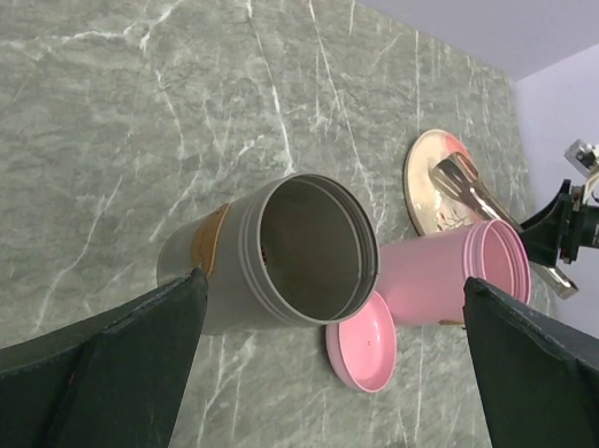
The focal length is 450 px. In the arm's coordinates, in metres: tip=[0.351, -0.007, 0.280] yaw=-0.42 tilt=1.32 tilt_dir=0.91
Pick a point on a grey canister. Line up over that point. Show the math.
Grey canister: at (296, 254)
Spot straight below the gripper: (103, 339)
Offset right in the picture ≈ 0.133 m
Offset up in the picture ≈ 0.083 m
Picture right, in the arm's axes = (cos(yaw), sin(yaw)) = (cos(-0.42), sin(-0.42)) = (0.913, -0.408)
Picture up, in the arm's axes = (-sin(yaw), cos(yaw)) = (0.408, 0.913)
Move = offset right × picture right + offset up × picture up = 0.133 × (0.913, -0.408) + 0.083 × (0.408, 0.913) = (0.155, 0.022) m
Target = tip + move = (0.351, -0.007) + (0.155, 0.022) = (0.506, 0.015) m
Distance to move = √(0.155² + 0.022²) = 0.157 m
Lined up to begin with (within 0.02 m)? 0.157 ≥ 0.02, so no
